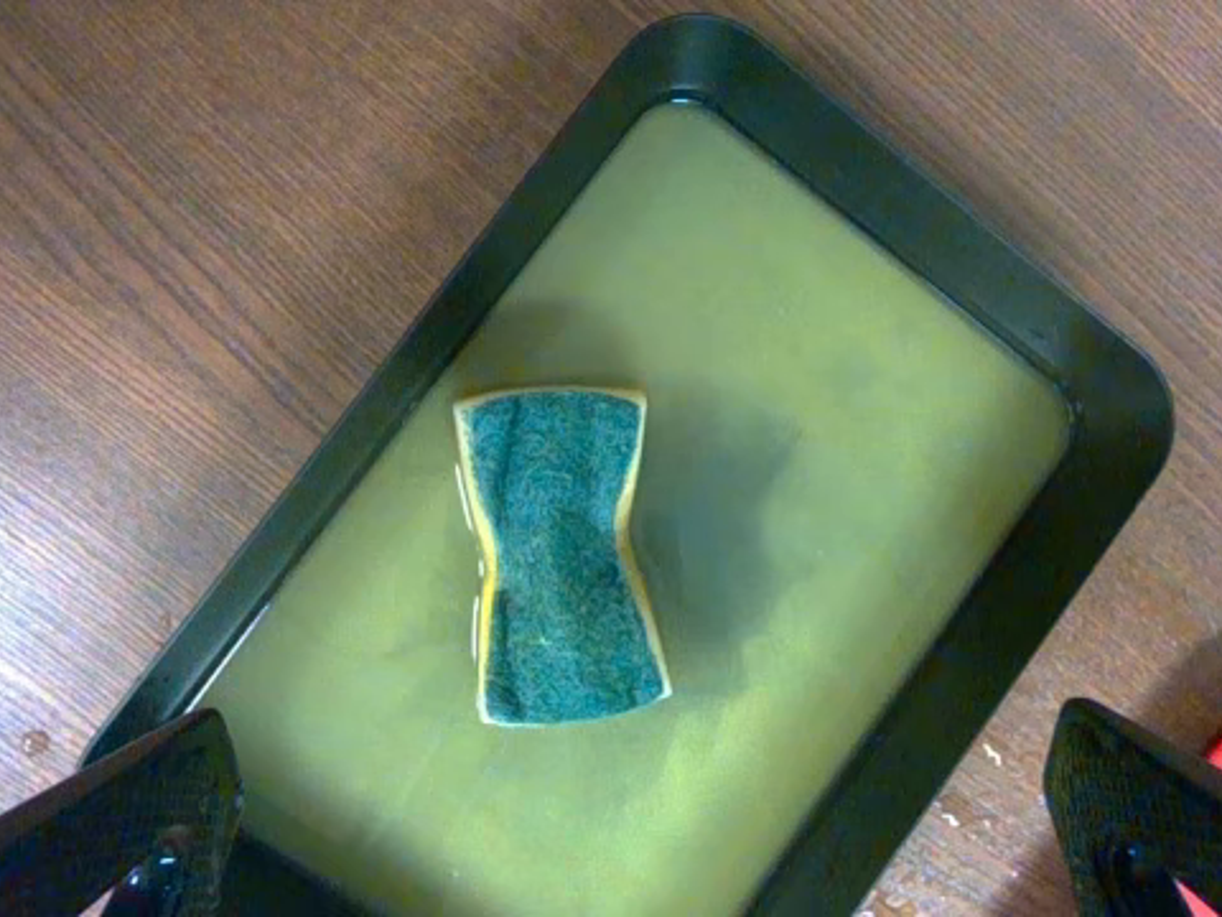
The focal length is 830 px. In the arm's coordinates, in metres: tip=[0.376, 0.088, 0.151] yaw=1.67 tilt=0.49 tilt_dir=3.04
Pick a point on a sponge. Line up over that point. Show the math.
Sponge: pixel (571, 653)
Where the gripper would land: (594, 597)
Error right in the image ≈ -0.006 m
Error up in the image ≈ -0.016 m
Image right, in the arm's axes = (cos(yaw), sin(yaw)) = (cos(1.67), sin(1.67)) = (-0.099, 0.995)
Image up, in the arm's axes = (-sin(yaw), cos(yaw)) = (-0.995, -0.099)
Move = error right * image right + error up * image up = -0.006 * (-0.099, 0.995) + (-0.016) * (-0.995, -0.099) = (0.017, -0.004) m
New position = tip + move = (0.376, 0.088) + (0.017, -0.004) = (0.393, 0.084) m
Length of the move = sqrt(0.017^2 + (-0.004)^2) = 0.017 m
Already lined up (within 0.02 m)? 0.017 < 0.02, so yes
